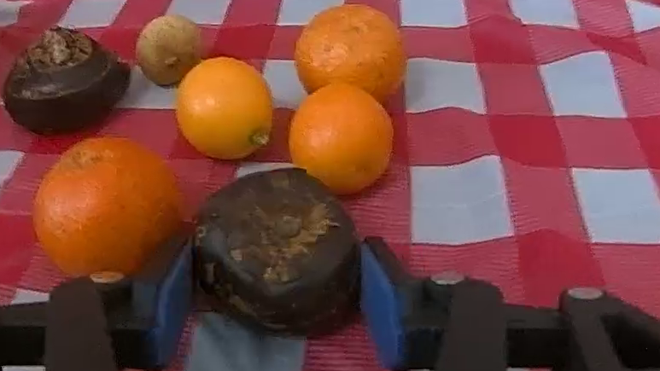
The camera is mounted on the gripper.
Relative to the camera, is the dark brown fruit located at [277, 260] closer or farther than the small tan fruit located at [168, 49]? -> closer
How does the orange located at [108, 205] compare with the small tan fruit located at [168, 49] in distance from the camera? Answer farther or closer. -> closer
To put the orange located at [108, 205] where the dark brown fruit located at [277, 260] is, should it go right or left in the photo? -> right
The dark brown fruit located at [277, 260] is the destination. Which way should the small tan fruit located at [168, 49] be pushed: left or right? -> right
Up or down in the image: which way must the small tan fruit located at [168, 49] move to reach the dark brown fruit located at [277, 260]? -> down
In the camera image, is the orange located at [108, 205] up or down from the small tan fruit located at [168, 49]? -> down
The dark brown fruit located at [277, 260] wider than 0.9 inches? Write 1 for yes and 0 for no. -> 1
